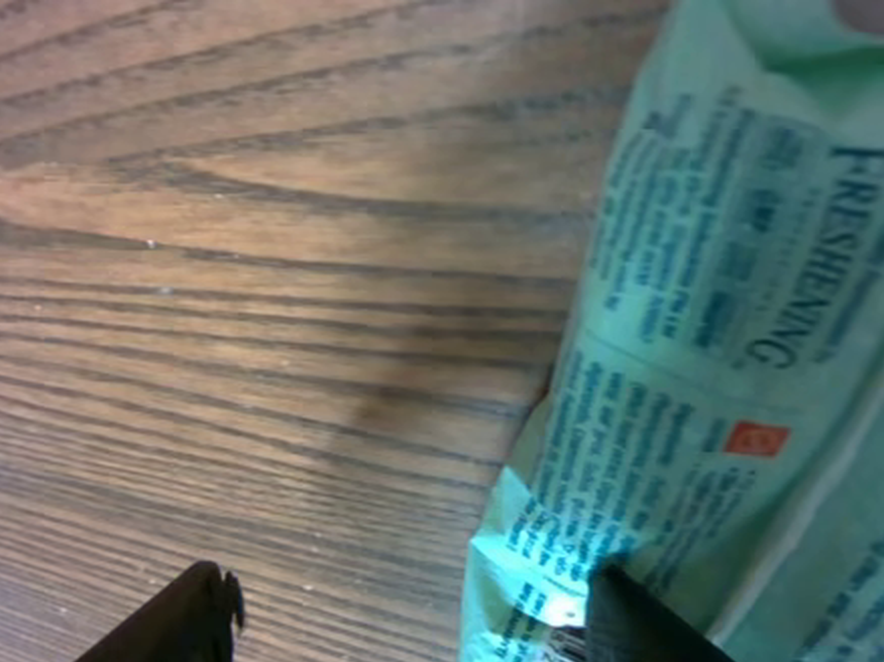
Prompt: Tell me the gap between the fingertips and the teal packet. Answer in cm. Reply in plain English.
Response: Close to 6.2 centimeters.

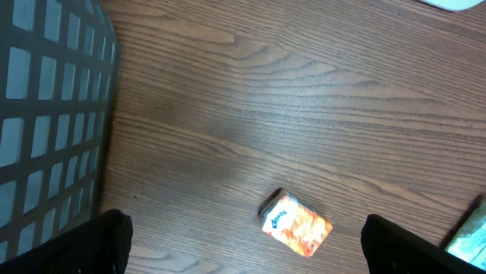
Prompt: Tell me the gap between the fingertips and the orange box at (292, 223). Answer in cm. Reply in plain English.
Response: Close to 21.8 centimeters.

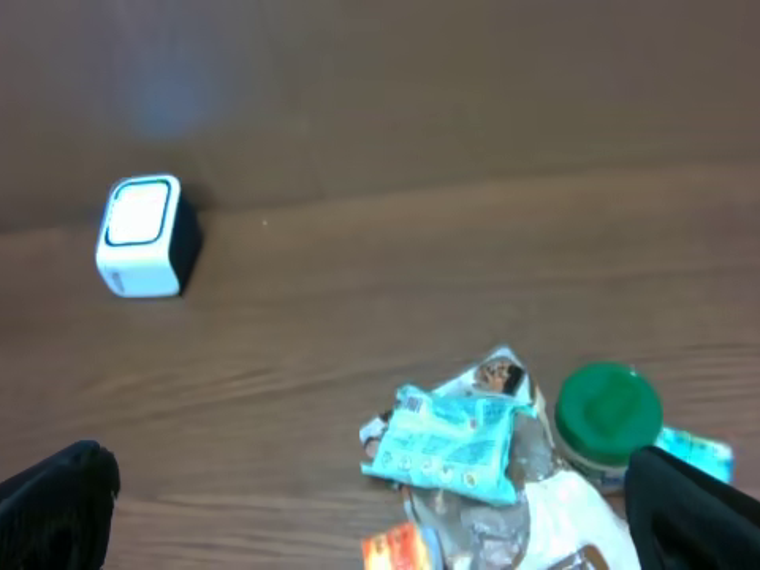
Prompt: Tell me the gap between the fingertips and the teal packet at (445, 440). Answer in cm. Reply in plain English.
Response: Close to 29.5 centimeters.

